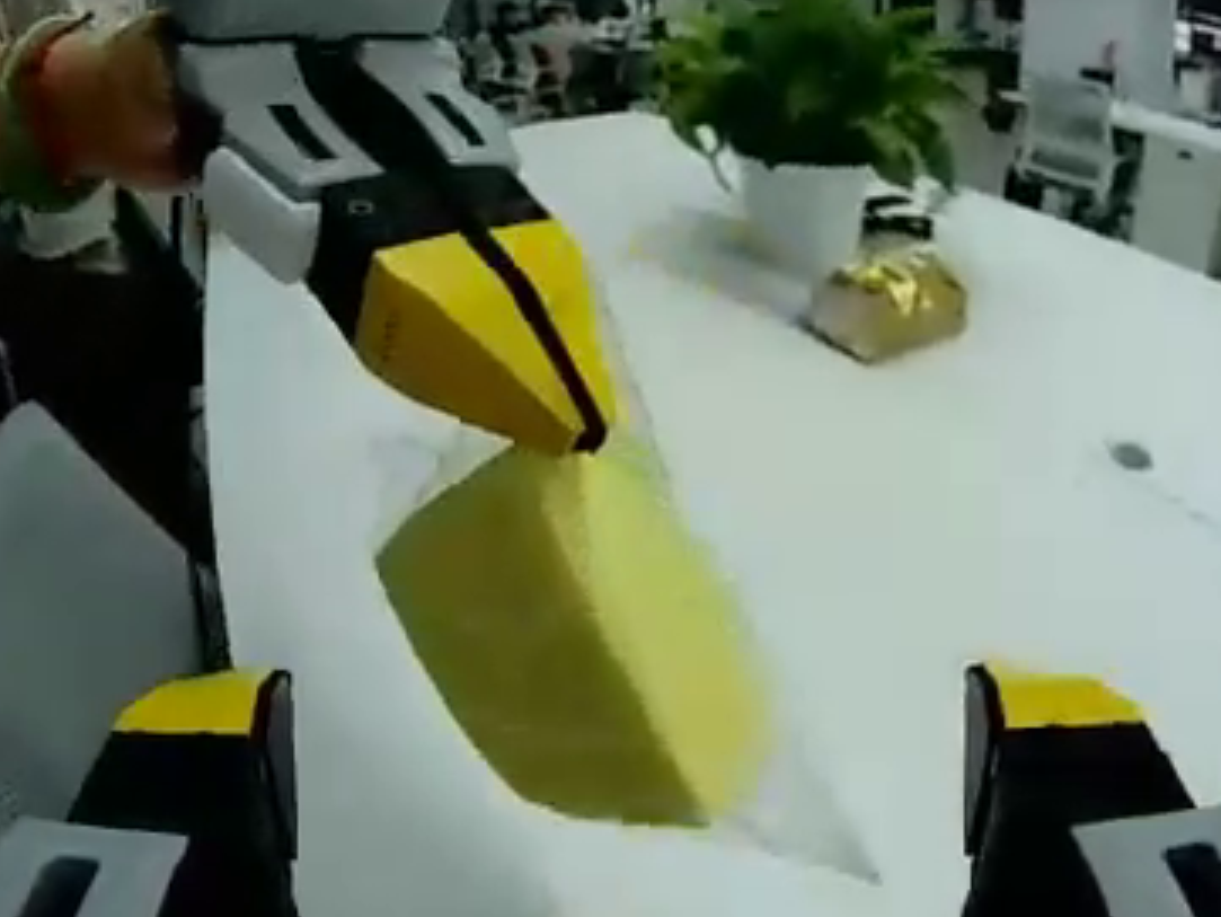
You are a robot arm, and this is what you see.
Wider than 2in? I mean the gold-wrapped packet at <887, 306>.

yes

